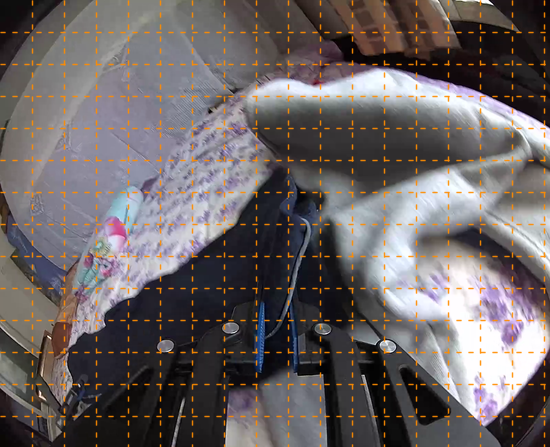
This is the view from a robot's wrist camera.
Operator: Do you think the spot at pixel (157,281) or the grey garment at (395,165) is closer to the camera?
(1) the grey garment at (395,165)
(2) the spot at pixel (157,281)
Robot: 1
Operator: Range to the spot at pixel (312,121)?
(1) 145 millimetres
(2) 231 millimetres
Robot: 1
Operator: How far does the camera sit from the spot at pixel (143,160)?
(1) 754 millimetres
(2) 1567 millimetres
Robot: 1
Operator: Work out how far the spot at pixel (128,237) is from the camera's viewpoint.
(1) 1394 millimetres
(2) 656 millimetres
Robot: 2
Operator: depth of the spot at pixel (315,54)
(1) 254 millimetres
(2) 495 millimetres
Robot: 2
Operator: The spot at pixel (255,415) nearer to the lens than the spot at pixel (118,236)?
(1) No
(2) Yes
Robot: 2
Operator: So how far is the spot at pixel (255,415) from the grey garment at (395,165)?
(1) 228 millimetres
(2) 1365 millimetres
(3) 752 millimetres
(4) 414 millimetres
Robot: 1
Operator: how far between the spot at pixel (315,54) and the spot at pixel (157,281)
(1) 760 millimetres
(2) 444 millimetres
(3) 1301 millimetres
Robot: 1
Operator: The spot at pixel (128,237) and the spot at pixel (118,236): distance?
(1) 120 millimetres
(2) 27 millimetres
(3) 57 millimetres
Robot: 3
